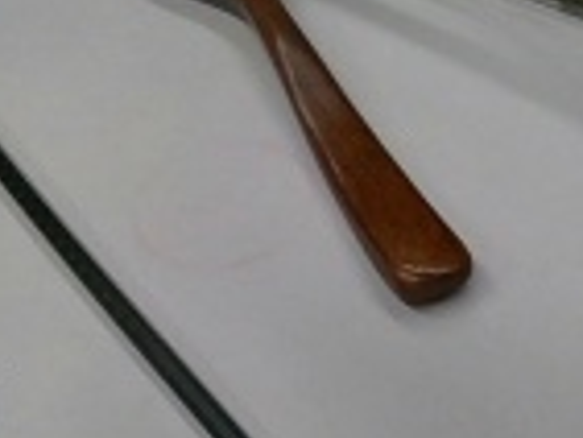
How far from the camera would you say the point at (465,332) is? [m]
0.160
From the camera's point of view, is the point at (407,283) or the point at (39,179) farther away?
point at (39,179)
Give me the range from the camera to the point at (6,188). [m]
0.205
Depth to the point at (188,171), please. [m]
0.201
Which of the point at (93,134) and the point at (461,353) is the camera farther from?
point at (93,134)
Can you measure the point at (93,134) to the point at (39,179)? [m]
0.018
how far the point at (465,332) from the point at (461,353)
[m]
0.005
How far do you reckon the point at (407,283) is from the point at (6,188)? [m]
0.097
